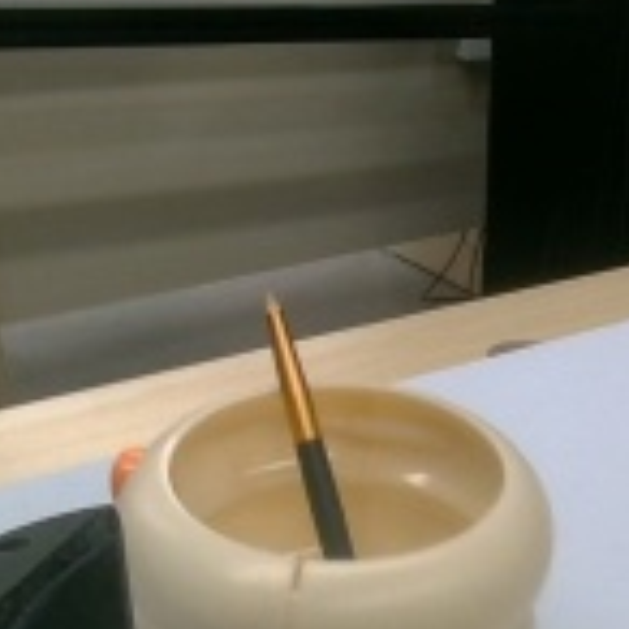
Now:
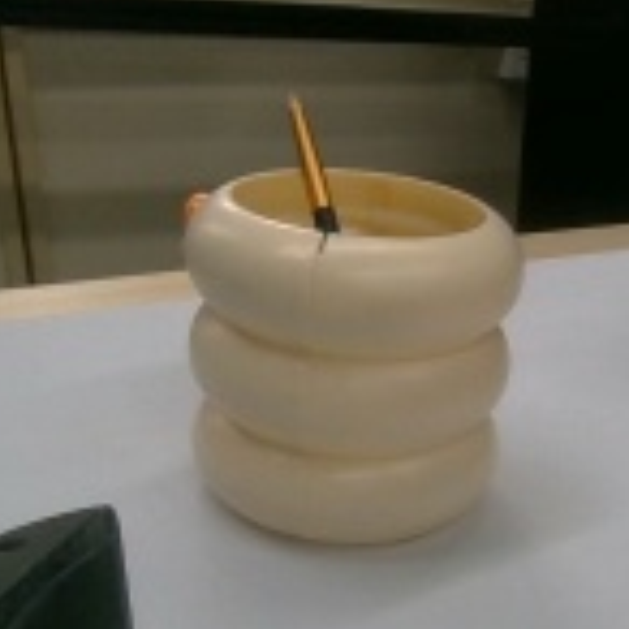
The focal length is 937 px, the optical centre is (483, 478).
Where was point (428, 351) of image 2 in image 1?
out of view
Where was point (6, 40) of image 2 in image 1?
out of view
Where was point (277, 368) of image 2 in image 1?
out of view
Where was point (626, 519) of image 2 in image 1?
out of view
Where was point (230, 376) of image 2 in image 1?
out of view
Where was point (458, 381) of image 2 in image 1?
out of view
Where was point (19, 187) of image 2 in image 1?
out of view
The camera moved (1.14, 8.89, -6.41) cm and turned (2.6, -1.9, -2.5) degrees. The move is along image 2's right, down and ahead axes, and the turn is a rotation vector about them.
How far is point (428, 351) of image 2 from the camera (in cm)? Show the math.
Match in image 1: out of view, so can't triangulate
Depth ≈ 26.9 cm
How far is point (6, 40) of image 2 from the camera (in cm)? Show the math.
Match in image 1: out of view, so can't triangulate
Depth ≈ 128.9 cm
